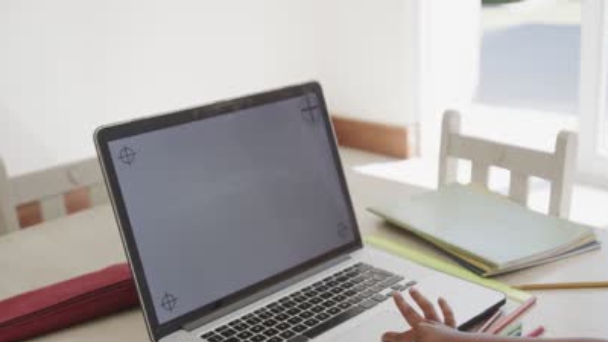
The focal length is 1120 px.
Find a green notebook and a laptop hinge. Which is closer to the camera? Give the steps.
Green notebook: pixel (487, 230), depth ≈ 154.5 cm
Laptop hinge: pixel (262, 294), depth ≈ 135.6 cm
Compare the depths: 135.6 < 154.5
Closer: laptop hinge
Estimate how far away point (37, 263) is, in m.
1.546
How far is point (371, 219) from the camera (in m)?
1.656
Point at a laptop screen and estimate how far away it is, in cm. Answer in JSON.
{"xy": [230, 199], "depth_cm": 134.5}
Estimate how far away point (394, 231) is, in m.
1.600
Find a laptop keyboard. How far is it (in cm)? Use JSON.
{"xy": [306, 313], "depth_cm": 131.7}
